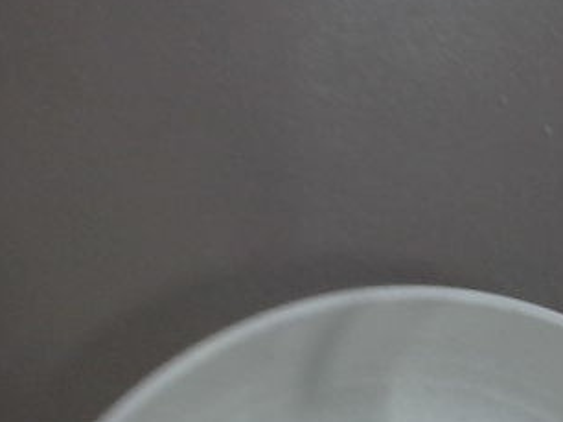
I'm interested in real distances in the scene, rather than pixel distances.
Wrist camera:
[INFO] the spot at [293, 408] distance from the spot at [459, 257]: 61 millimeters
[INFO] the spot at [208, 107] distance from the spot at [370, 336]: 72 millimeters
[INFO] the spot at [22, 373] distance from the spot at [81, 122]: 63 millimeters
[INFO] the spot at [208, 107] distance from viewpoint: 223 millimeters
